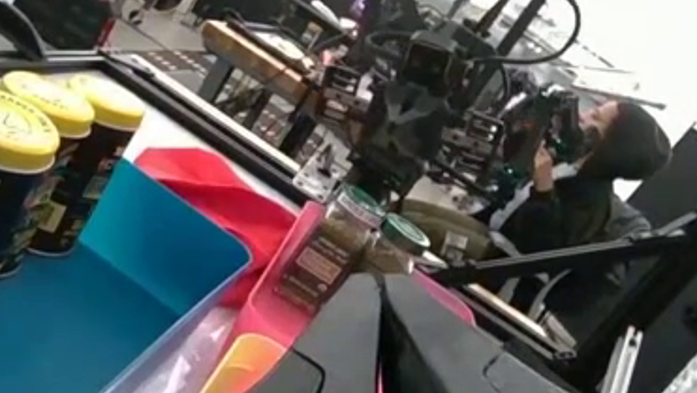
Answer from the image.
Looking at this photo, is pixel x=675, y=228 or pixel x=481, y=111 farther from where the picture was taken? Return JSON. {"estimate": "pixel x=675, y=228"}
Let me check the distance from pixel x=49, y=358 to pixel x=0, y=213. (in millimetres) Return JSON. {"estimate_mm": 90}
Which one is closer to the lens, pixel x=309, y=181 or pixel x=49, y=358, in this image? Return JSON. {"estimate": "pixel x=49, y=358"}
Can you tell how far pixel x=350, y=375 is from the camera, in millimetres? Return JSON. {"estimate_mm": 69}
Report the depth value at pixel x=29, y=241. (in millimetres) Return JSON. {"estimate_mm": 354}
